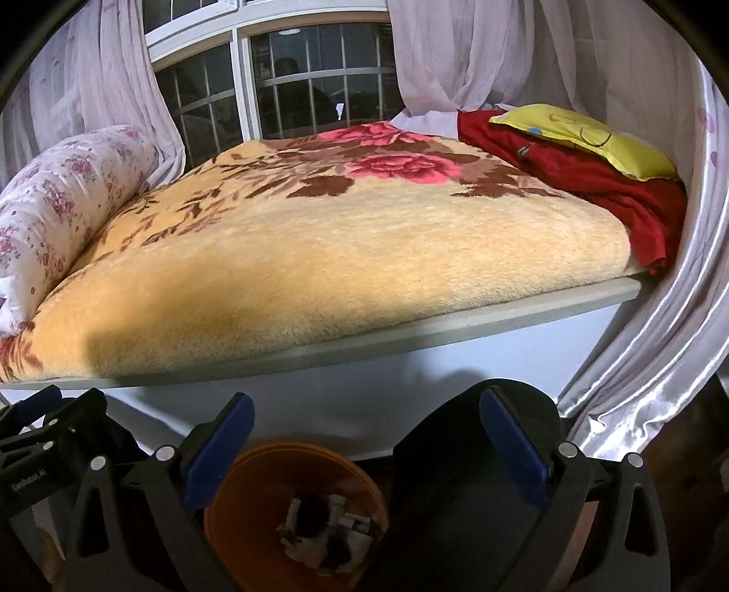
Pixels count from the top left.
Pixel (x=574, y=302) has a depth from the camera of 0.24 meters.
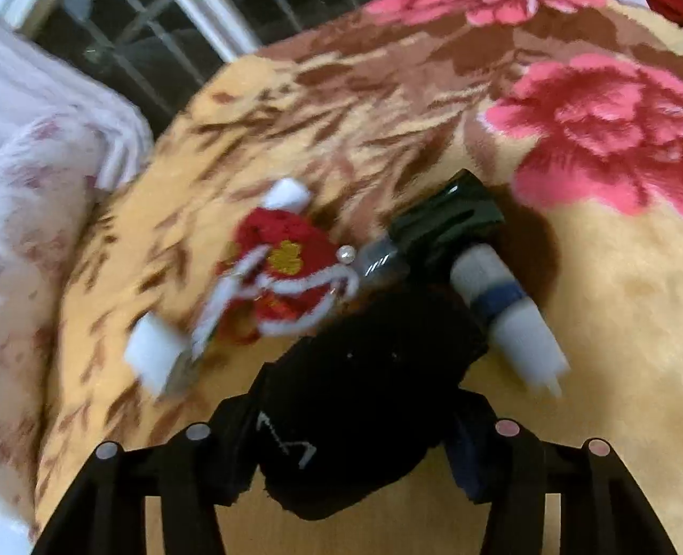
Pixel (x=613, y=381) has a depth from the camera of 0.09 meters.
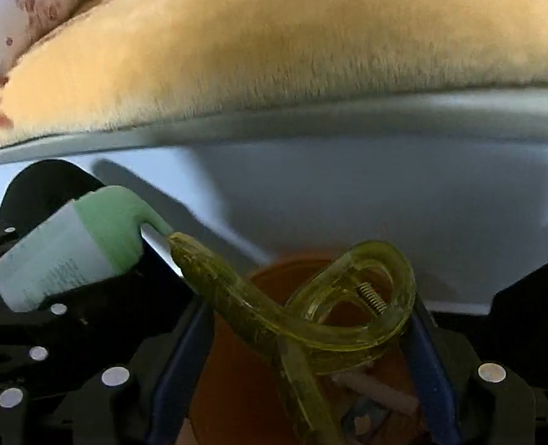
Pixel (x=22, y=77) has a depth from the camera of 0.31 meters.
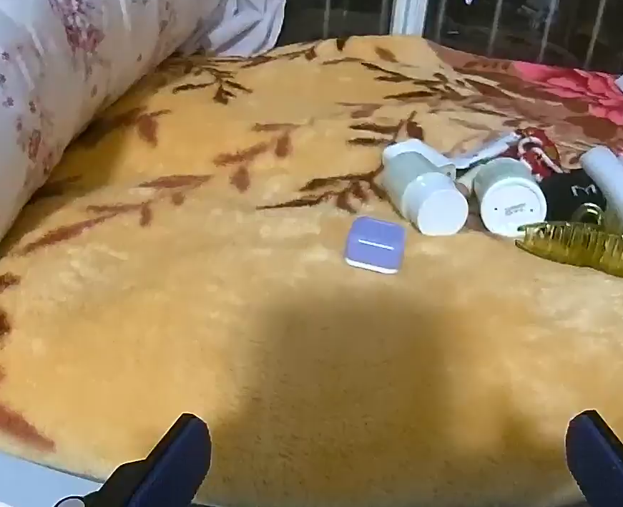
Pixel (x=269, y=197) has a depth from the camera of 0.32 meters.
